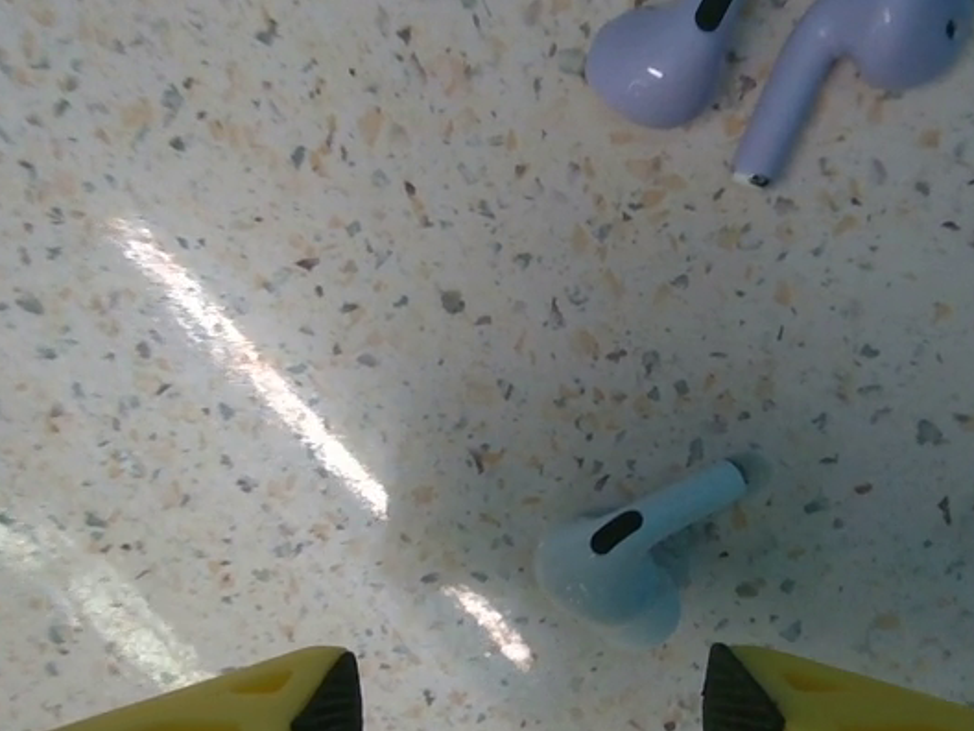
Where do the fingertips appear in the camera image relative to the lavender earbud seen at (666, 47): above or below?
Below.
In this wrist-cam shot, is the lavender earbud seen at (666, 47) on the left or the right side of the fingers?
Right.
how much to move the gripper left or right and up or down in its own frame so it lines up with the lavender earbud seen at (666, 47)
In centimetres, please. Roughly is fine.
Right by 2 centimetres and up by 7 centimetres.
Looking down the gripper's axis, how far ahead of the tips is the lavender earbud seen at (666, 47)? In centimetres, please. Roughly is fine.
3 centimetres.
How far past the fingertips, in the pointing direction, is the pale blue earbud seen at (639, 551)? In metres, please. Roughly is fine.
0.02 metres.
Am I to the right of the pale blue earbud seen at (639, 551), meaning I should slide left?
No.
